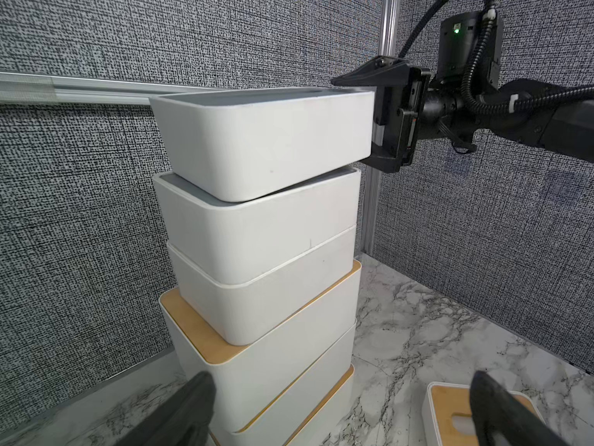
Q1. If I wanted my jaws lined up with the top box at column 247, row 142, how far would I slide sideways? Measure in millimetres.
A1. 61 millimetres left

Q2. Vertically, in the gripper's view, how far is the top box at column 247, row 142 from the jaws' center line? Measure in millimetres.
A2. 62 millimetres up

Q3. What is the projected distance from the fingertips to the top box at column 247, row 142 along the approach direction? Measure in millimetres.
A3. 123 millimetres

